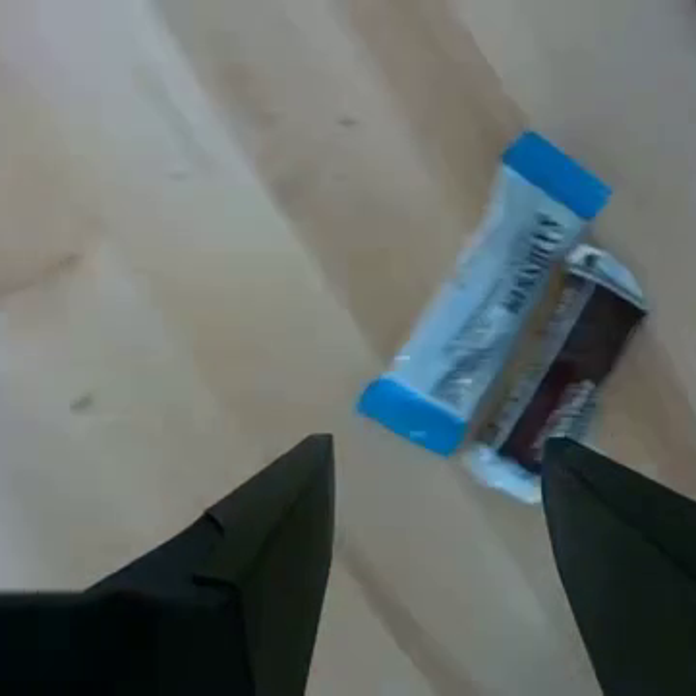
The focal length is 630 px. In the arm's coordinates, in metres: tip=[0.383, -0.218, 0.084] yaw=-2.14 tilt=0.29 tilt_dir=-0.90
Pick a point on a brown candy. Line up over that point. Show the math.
Brown candy: pixel (563, 374)
Spot straight below the gripper: (393, 399)
Gap right in the picture ≈ 0.052 m
Gap up in the picture ≈ 0.007 m
Picture right, in the arm's axes = (cos(yaw), sin(yaw)) = (cos(-2.14), sin(-2.14)) = (-0.539, -0.842)
Picture up, in the arm's axes = (-sin(yaw), cos(yaw)) = (0.842, -0.539)
Move = gap right · picture right + gap up · picture up = 0.052 · (-0.539, -0.842) + 0.007 · (0.842, -0.539) = (-0.022, -0.048) m
Target = tip + move = (0.383, -0.218) + (-0.022, -0.048) = (0.361, -0.266) m
Length of the move = √((-0.022)² + (-0.048)²) = 0.053 m
Lined up already (within 0.02 m)? 0.053 ≥ 0.02, so no
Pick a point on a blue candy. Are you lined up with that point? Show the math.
Blue candy: pixel (480, 321)
Spot straight below the gripper: (393, 399)
Gap right in the picture ≈ 0.025 m
Gap up in the picture ≈ 0.023 m
Picture right, in the arm's axes = (cos(yaw), sin(yaw)) = (cos(-2.14), sin(-2.14)) = (-0.539, -0.842)
Picture up, in the arm's axes = (-sin(yaw), cos(yaw)) = (0.842, -0.539)
Move = gap right · picture right + gap up · picture up = 0.025 · (-0.539, -0.842) + 0.023 · (0.842, -0.539) = (0.006, -0.033) m
Target = tip + move = (0.383, -0.218) + (0.006, -0.033) = (0.389, -0.251) m
Length of the move = √(0.006² + (-0.033)²) = 0.034 m
Lined up (within 0.02 m)? 0.034 ≥ 0.02, so no
